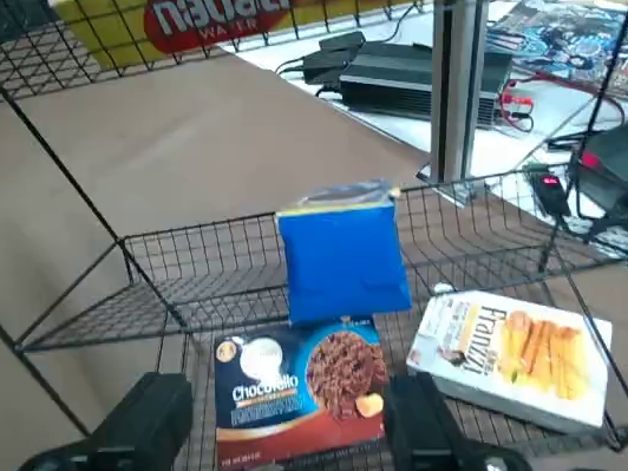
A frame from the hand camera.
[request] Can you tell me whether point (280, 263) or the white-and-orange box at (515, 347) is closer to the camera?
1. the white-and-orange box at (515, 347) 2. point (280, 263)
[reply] 1. the white-and-orange box at (515, 347)
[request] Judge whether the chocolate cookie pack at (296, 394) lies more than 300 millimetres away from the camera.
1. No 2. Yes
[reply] 2. Yes
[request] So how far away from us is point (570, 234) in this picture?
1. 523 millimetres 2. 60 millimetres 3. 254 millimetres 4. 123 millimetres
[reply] 1. 523 millimetres
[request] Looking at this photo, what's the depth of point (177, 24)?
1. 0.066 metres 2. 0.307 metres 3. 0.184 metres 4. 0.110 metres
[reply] 3. 0.184 metres
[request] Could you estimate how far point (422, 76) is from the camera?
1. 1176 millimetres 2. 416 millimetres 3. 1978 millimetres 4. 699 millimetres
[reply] 4. 699 millimetres
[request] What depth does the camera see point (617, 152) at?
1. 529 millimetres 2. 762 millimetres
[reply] 1. 529 millimetres
